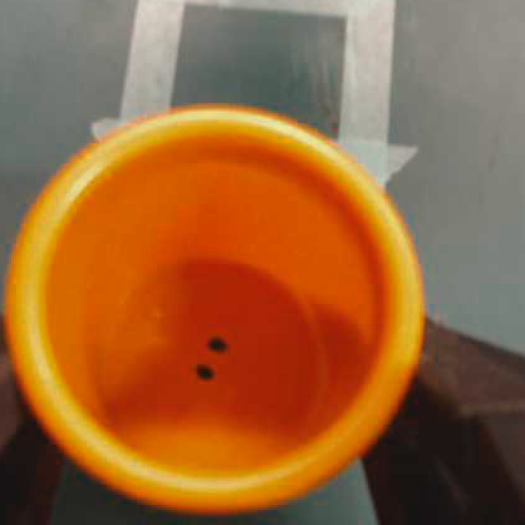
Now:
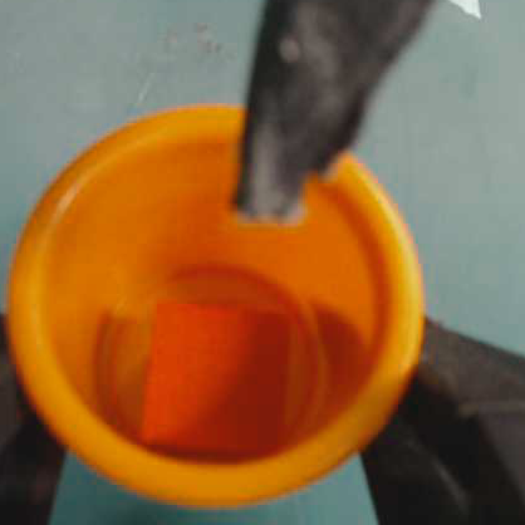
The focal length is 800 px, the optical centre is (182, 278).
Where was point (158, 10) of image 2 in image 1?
out of view
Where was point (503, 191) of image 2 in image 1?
out of view
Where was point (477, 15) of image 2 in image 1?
out of view
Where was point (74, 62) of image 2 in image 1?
out of view
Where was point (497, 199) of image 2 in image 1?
out of view
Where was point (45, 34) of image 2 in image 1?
out of view
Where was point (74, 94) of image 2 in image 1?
out of view
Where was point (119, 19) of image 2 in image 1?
out of view
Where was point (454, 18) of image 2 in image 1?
out of view
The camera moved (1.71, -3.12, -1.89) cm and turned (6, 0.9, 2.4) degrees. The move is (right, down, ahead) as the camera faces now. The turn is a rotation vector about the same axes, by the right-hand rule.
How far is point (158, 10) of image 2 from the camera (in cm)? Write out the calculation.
Same point in image 1: out of view, so can't triangulate
Depth ≈ 25.7 cm
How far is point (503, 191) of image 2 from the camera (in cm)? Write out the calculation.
Same point in image 1: out of view, so can't triangulate
Depth ≈ 23.2 cm
